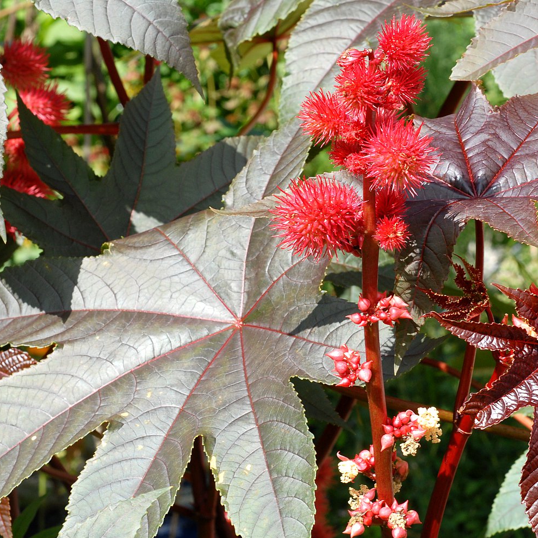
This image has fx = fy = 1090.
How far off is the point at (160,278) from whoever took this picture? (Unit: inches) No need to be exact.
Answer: 19in
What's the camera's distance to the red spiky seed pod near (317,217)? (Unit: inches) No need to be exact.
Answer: 15in
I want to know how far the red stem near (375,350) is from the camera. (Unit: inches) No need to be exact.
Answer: 15in
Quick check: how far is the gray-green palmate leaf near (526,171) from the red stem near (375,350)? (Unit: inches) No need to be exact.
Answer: 4in
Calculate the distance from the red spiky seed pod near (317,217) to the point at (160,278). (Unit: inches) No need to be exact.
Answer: 5in
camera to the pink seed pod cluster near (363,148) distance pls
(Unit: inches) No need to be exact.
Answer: 15in
